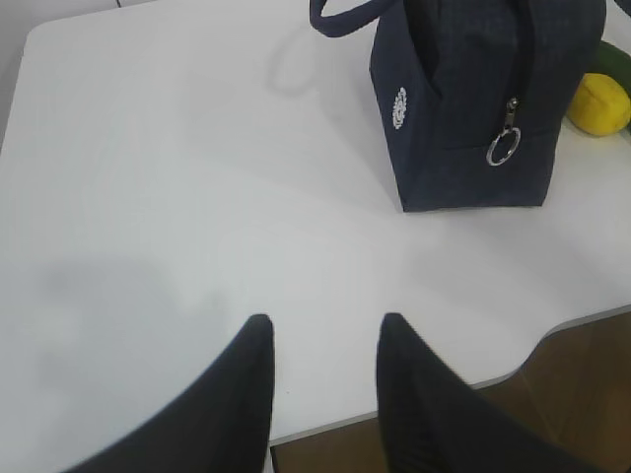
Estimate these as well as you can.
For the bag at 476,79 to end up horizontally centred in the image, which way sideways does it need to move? left
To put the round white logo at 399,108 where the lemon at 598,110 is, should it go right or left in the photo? right
